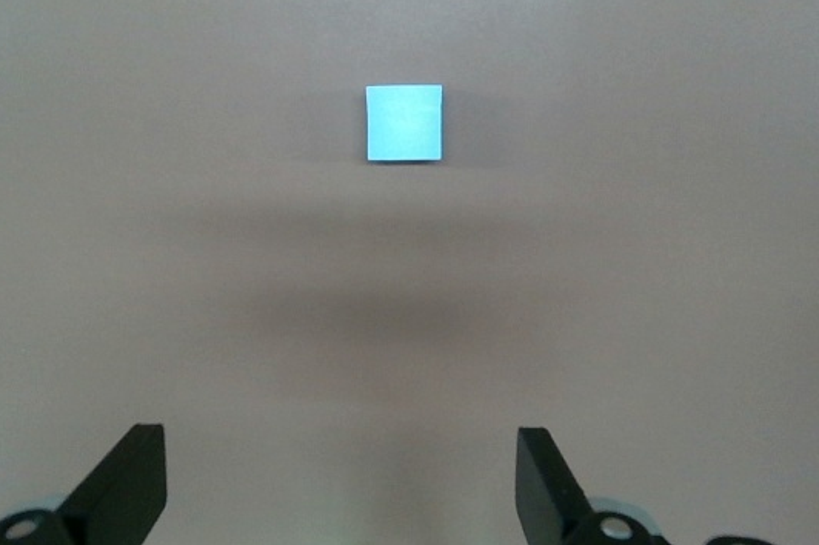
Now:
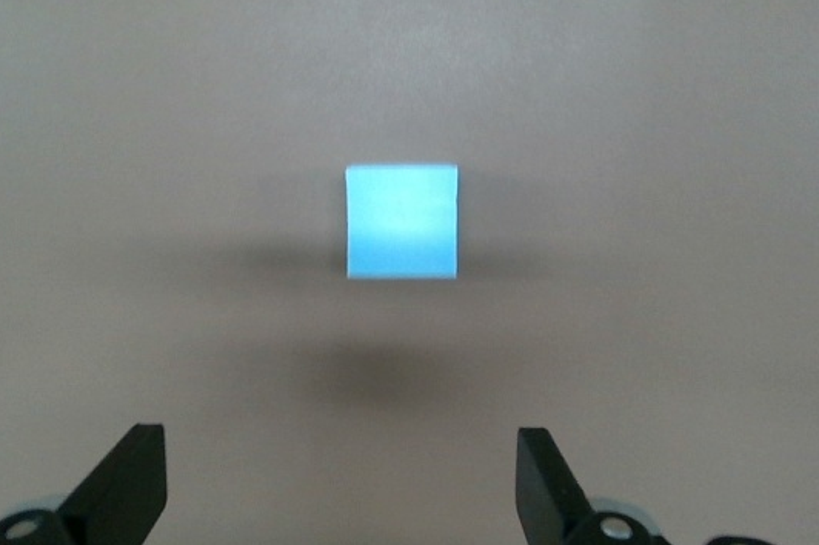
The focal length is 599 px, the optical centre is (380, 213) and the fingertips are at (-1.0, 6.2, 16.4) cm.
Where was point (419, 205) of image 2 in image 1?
[416, 111]
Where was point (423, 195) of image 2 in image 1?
[418, 104]
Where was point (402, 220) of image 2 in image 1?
[404, 121]
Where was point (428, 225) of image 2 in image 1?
[422, 124]
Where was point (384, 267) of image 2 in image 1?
[392, 152]
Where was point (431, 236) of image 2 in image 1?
[424, 131]
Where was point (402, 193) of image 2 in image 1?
[404, 103]
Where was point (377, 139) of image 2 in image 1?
[387, 67]
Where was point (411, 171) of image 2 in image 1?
[410, 88]
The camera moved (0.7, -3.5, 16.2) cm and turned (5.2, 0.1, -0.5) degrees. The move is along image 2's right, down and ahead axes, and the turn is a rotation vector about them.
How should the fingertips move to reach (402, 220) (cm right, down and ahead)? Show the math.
In image 1: (404, 121)
Lens distortion: small
Corrected for the turn = (404, 121) rotated by (-5.2, -0.1, 0.5) degrees = (403, 176)
Shift in y = 176 - 220 = -44 px
Pixels from centre = 176 - 213 = -37 px
Depth = (focal length * move down - pixels from centre * move ahead) / shift = (599 * (-3.5) - (-37) * 16.2) / (-44) = (-2096.5 - (-599.4)) / (-44) = -1497.1 / (-44) = 34.0 cm
Right of the camera = (x - centre x) * depth / focal length = (402 - 380) * 34.0 / 599 = 1.2 cm
Down from the camera = (y - centre y) * depth / focal length = (220 - 213) * 34.0 / 599 = 0.4 cm
Offset = (right, down, depth) - fingertips = (1.2, 0.4, 34.0) - (-1.0, 6.2, 16.4) = (2.2, -5.8, 17.6) cm
Between the fingers? no
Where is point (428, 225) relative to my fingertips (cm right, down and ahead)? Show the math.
In image 1: (422, 124)
Lens distortion: small
Corrected for the turn = (422, 124) rotated by (-5.2, -0.1, 0.5) degrees = (421, 179)
Shift in y = 179 - 225 = -46 px
Pixels from centre = 179 - 213 = -34 px
Depth = (focal length * move down - pixels from centre * move ahead) / shift = (599 * (-3.5) - (-34) * 16.2) / (-46) = (-2096.5 - (-550.8)) / (-46) = -1545.7 / (-46) = 33.6 cm
Right of the camera = (x - centre x) * depth / focal length = (428 - 380) * 33.6 / 599 = 2.7 cm
Down from the camera = (y - centre y) * depth / focal length = (225 - 213) * 33.6 / 599 = 0.7 cm
Offset = (right, down, depth) - fingertips = (2.7, 0.7, 33.6) - (-1.0, 6.2, 16.4) = (3.7, -5.5, 17.2) cm
Between the fingers? no
